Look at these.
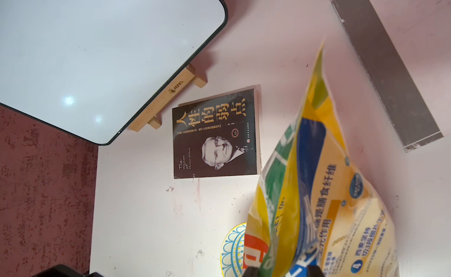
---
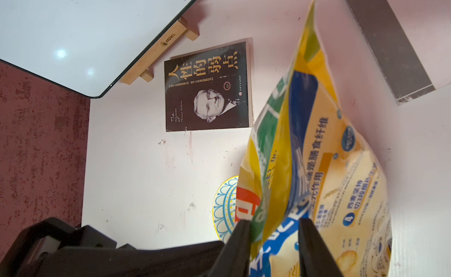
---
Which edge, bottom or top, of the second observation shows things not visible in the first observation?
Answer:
bottom
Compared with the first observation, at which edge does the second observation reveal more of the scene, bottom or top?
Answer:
bottom
